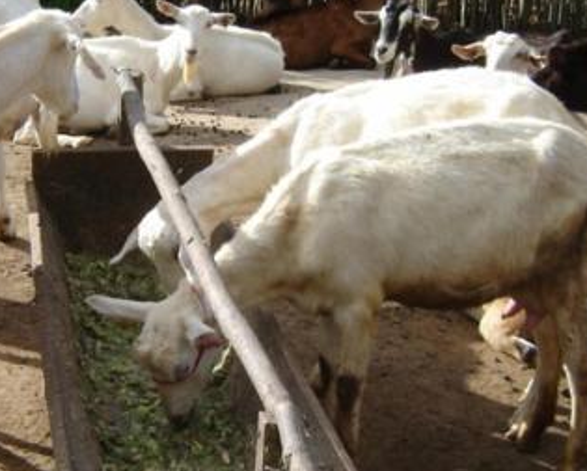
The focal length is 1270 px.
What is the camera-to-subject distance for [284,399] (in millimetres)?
3859

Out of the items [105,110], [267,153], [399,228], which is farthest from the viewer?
[105,110]

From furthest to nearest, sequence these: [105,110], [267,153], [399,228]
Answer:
[105,110]
[267,153]
[399,228]

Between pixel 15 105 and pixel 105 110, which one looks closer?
pixel 15 105

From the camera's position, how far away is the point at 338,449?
15.6 feet

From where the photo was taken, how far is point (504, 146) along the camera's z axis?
5.88 metres

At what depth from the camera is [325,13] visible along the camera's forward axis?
13.9 m

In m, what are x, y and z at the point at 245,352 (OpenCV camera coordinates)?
(-0.16, 0.39, 4.22)

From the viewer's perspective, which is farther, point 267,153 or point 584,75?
point 584,75

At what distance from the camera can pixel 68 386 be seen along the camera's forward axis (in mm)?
5177

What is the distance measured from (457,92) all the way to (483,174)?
5.34 feet

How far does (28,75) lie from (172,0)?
8760 mm

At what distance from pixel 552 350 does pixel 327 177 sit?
146 centimetres

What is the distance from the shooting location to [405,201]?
5630 mm

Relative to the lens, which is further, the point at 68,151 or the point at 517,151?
the point at 68,151

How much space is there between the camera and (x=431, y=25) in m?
12.1

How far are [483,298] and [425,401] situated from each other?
3.53 feet

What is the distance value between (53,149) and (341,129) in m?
1.95

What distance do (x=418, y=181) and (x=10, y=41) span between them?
2166mm

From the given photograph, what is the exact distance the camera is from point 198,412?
6.21 m

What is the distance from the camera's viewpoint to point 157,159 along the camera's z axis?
6288 millimetres

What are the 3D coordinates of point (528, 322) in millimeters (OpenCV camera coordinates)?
(1142, 429, 6303)

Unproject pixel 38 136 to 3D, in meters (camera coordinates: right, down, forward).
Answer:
(-1.87, -0.72, 9.26)
